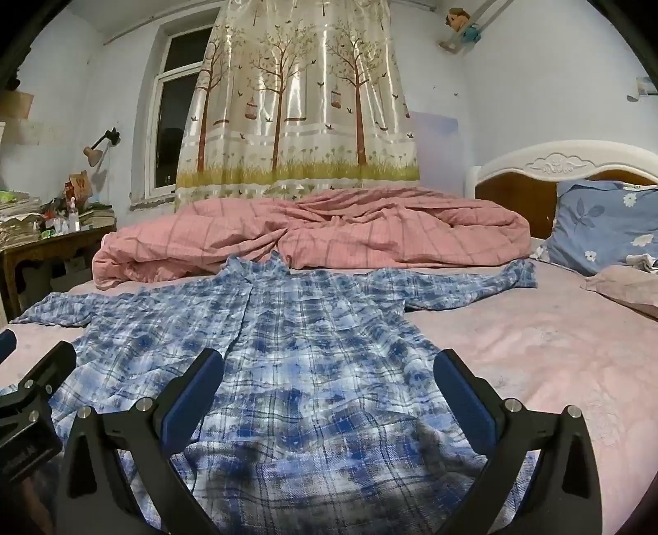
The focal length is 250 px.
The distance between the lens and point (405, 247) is 28.2 inches.
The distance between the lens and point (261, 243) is 30.0 inches.
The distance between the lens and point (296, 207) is 38.2 inches.
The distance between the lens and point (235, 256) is 27.5 inches.
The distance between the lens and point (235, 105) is 42.2 inches.
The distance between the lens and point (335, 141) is 46.4 inches.
